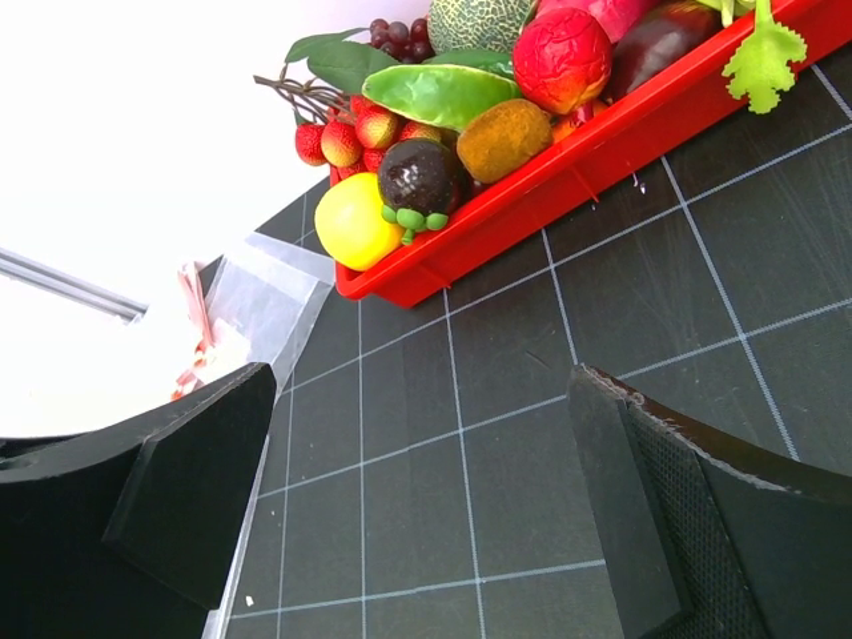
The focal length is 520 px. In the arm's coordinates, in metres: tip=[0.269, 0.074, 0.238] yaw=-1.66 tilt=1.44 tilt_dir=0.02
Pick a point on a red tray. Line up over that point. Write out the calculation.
Red tray: at (684, 100)
Spot straight below the gripper: (670, 501)
Gap right in the image ≈ 0.079 m
Gap up in the image ≈ 0.235 m
Image right, in the arm's axes = (cos(yaw), sin(yaw)) = (cos(-1.66), sin(-1.66)) = (-0.089, -0.996)
Image up, in the arm's axes = (-sin(yaw), cos(yaw)) = (0.996, -0.089)
Move = gap right · image right + gap up · image up = 0.079 · (-0.089, -0.996) + 0.235 · (0.996, -0.089) = (0.227, -0.100) m
New position = tip + move = (0.269, 0.074) + (0.227, -0.100) = (0.496, -0.026) m
Distance to move = √(0.227² + (-0.100)²) = 0.248 m
Lined up already (within 0.02 m)? 0.248 ≥ 0.02, so no
